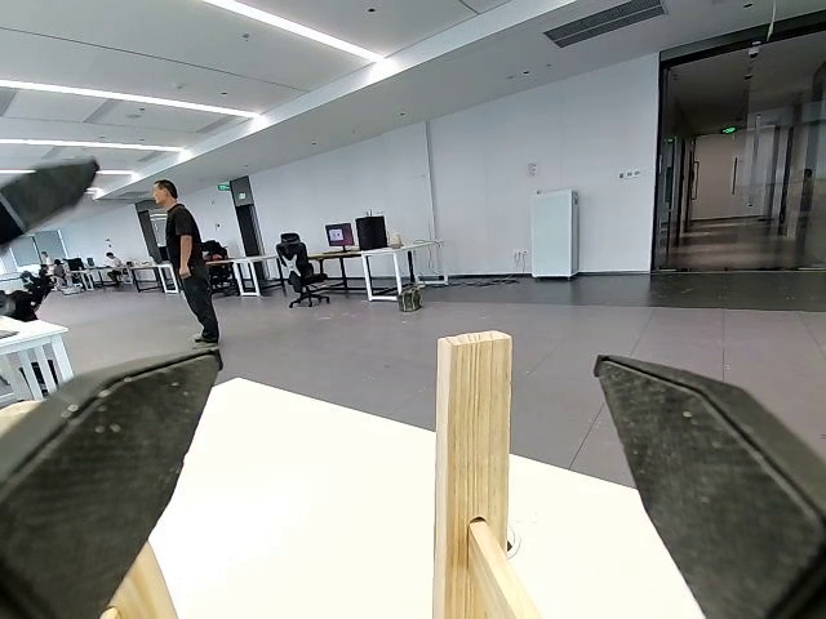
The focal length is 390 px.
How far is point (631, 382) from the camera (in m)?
0.083
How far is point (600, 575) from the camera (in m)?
0.316
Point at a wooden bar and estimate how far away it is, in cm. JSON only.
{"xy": [474, 360], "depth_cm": 12.7}
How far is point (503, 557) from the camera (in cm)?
11.0
